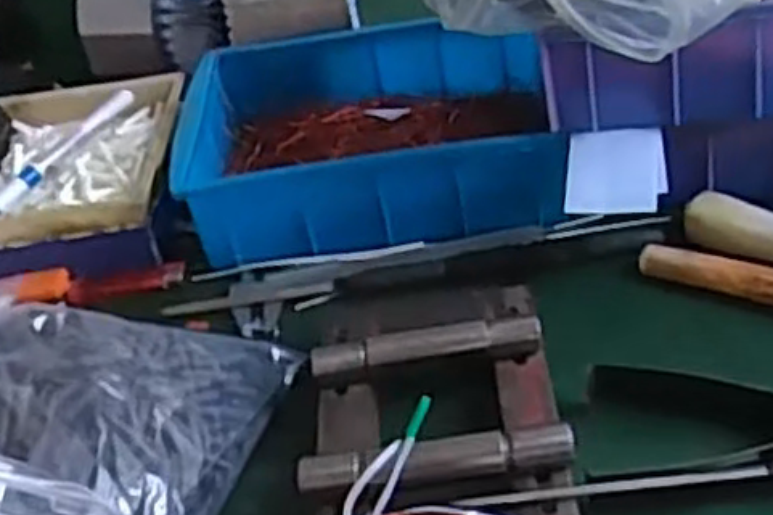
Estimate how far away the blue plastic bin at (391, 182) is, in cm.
82.2
